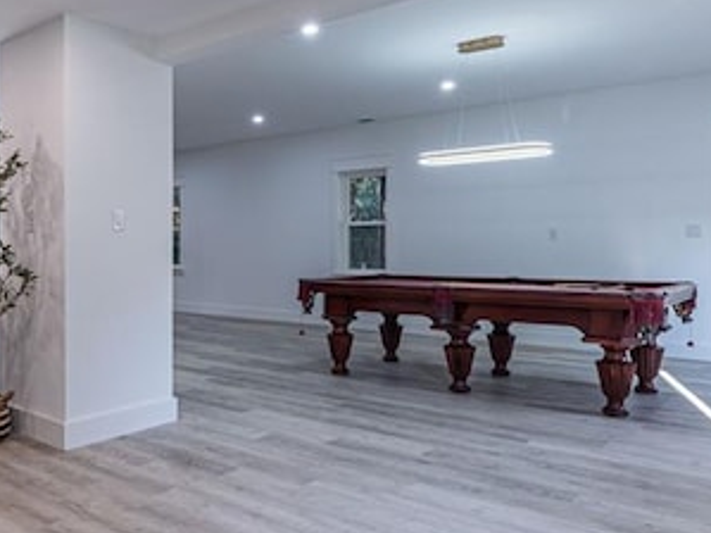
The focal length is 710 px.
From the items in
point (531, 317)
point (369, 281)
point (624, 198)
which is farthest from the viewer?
point (624, 198)

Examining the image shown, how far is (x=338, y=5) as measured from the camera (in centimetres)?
331

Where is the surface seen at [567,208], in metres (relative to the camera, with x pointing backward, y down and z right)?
(-7.47, -0.58, 1.97)

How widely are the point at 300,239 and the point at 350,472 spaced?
5936 millimetres

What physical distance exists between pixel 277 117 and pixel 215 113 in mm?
774

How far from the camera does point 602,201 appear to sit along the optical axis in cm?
732

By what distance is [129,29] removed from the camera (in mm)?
3770

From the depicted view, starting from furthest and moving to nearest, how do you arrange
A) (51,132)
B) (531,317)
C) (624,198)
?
(624,198)
(531,317)
(51,132)

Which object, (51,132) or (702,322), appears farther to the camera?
(702,322)

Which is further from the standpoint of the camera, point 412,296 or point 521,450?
point 412,296

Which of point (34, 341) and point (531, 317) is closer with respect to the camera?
point (34, 341)

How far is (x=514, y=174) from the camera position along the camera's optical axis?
7.72 meters

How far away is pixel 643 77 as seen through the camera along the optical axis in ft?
22.3

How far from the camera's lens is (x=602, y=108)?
23.8 ft

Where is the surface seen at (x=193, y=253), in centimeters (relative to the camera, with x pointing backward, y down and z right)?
(-1018, -19, -240)

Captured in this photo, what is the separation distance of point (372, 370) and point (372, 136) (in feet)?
11.1

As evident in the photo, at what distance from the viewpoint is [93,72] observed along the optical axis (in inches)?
142

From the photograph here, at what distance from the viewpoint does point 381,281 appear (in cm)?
603

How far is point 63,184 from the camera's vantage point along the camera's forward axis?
346 centimetres

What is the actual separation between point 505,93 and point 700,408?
3367 millimetres

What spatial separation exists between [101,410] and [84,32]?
2.05m

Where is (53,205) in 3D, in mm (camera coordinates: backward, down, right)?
(-3494, -321, -1593)

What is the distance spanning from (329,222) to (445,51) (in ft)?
12.2
